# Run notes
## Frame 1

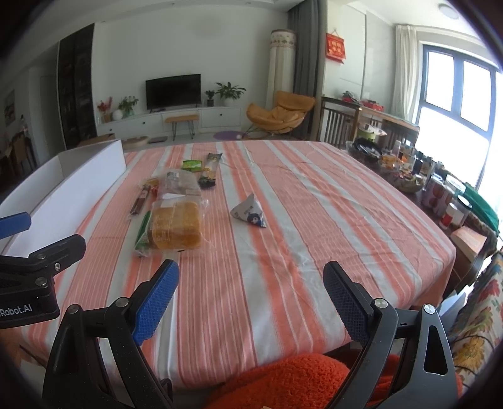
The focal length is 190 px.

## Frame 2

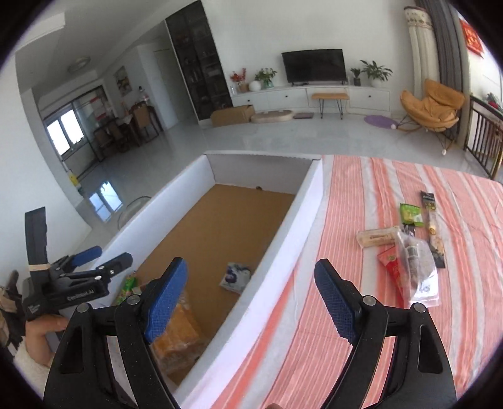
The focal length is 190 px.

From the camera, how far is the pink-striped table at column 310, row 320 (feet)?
0.8 ft
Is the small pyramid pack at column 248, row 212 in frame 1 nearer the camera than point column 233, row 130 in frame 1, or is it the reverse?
the small pyramid pack at column 248, row 212 in frame 1
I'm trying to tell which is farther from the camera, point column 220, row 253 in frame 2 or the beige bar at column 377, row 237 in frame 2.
point column 220, row 253 in frame 2
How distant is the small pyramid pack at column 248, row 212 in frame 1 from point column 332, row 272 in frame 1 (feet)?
0.8 ft
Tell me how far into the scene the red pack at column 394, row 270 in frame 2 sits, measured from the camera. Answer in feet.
0.7 ft
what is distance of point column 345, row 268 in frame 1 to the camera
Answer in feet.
0.8 ft
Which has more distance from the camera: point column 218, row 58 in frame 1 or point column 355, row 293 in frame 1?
point column 218, row 58 in frame 1
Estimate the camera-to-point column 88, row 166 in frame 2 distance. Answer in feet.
11.5 ft
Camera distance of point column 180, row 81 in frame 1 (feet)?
7.7 ft
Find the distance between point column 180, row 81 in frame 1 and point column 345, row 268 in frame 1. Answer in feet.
10.3 ft
